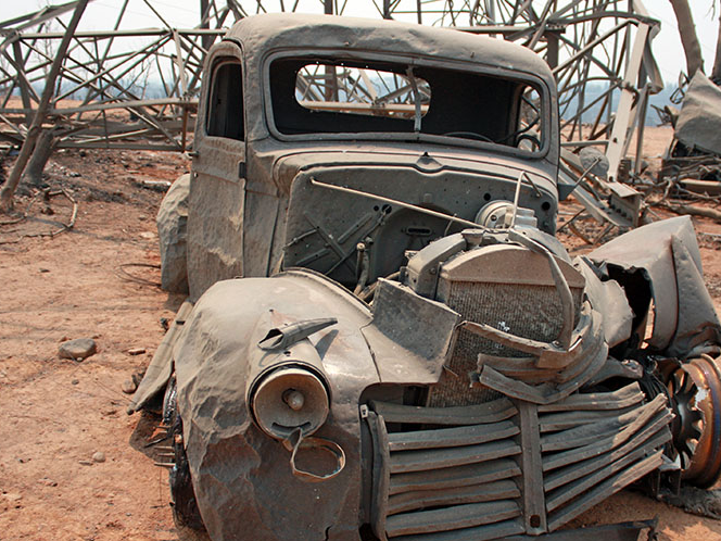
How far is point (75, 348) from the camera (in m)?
4.75
